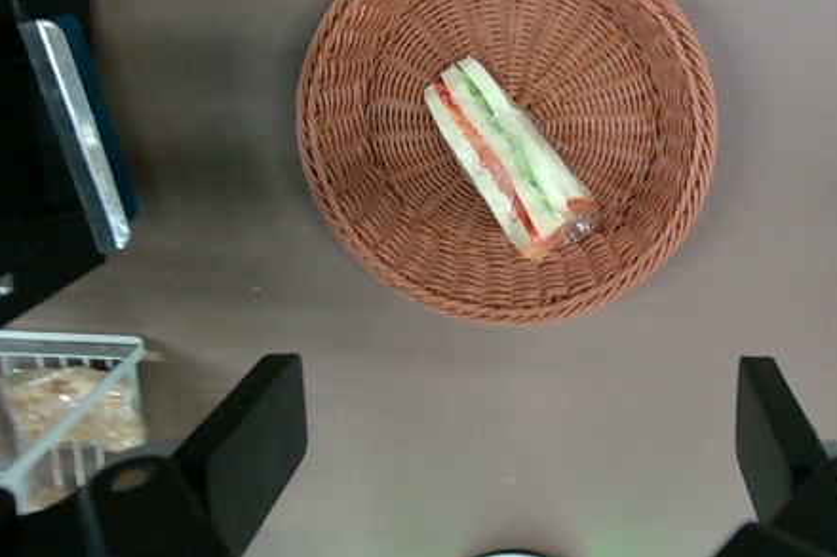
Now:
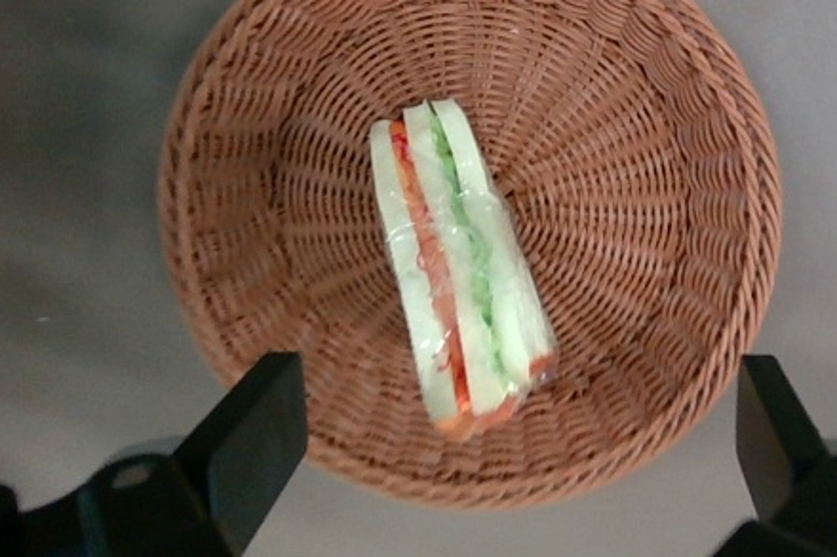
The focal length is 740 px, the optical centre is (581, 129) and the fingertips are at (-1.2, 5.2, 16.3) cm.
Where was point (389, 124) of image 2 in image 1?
[434, 86]
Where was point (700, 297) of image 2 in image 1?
[676, 135]
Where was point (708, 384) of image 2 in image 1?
[695, 190]
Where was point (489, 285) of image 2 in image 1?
[528, 163]
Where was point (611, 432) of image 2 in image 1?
[644, 241]
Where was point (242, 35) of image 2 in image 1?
[323, 59]
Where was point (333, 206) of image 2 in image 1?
[416, 152]
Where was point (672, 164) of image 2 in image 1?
[630, 52]
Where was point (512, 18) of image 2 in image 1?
out of view
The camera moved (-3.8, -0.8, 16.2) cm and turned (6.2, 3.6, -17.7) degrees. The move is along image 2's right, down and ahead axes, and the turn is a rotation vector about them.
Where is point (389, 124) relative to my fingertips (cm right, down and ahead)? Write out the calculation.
Match in image 1: (434, 86)
Lens distortion: small
Without the rotation = (434, 86) rotated by (-6.2, -3.6, 17.7) degrees = (394, 115)
Disparity in y = 115 - 124 = -9 px, too small to triangulate
Depth ≈ 35.8 cm
Right of the camera = (x - centre x) × depth / focal length = (389 - 581) × 35.8 / 740 = -9.3 cm
Down from the camera = (y - centre y) × depth / focal length = (124 - 129) × 35.8 / 740 = -0.2 cm
From the fingertips = (right, down, depth) - fingertips = (-9.3, -0.2, 35.8) - (-1.2, 5.2, 16.3) = (-8.1, -5.4, 19.5) cm
Is that point where the fingertips would close? no
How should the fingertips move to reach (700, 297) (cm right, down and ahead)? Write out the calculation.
Match in image 1: (676, 135)
Lens distortion: small
Without the rotation = (676, 135) rotated by (-6.2, -3.6, 17.7) degrees = (612, 236)
Disparity in x = 612 - 700 = -88 px
Pixels from centre = 612 - 581 = 31 px
Depth = (focal length × move right - pixels from centre × move ahead) / disparity = (740 × (-3.8) - 31 × 16.2) / (-88) = (-2812 - 502.2) / (-88) = -3314.2 / (-88) = 37.7 cm
Right of the camera = (x - centre x) × depth / focal length = (700 - 581) × 37.7 / 740 = 6.1 cm
Down from the camera = (y - centre y) × depth / focal length = (297 - 129) × 37.7 / 740 = 8.6 cm
From the fingertips = (right, down, depth) - fingertips = (6.1, 8.6, 37.7) - (-1.2, 5.2, 16.3) = (7.3, 3.4, 21.4) cm
Is that point where the fingertips would close? no
